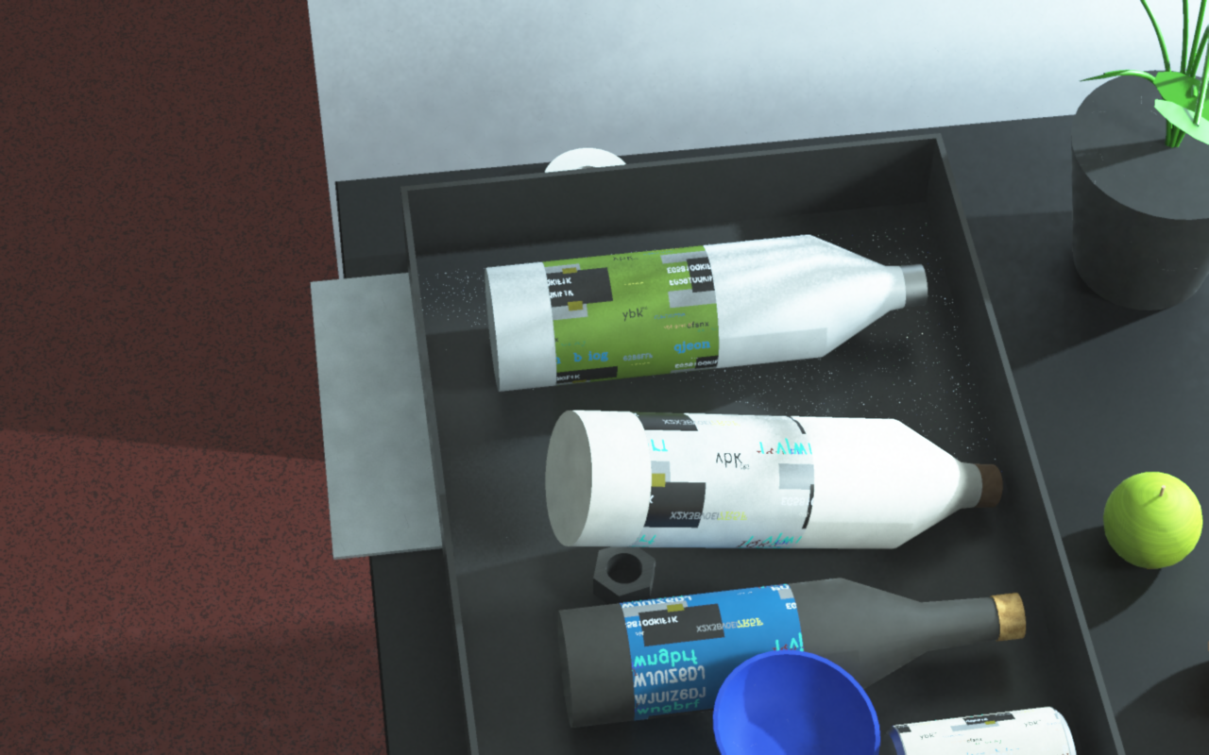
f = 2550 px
**Question:** what depth is the nut @ [620, 562] at
Say it as you would aloud.
**Answer:** six feet

**Question:** Find the distance between the bottle @ [685, 310] and the camera. Say it as you would aloud.
**Answer:** six feet

**Question:** Which lies at a shorter distance from the camera: the spot at pixel [1034, 482] or the spot at pixel [297, 649]?
**Answer:** the spot at pixel [1034, 482]

**Question:** The spot at pixel [371, 614] or the spot at pixel [750, 405], which one's closer?
**Answer:** the spot at pixel [750, 405]

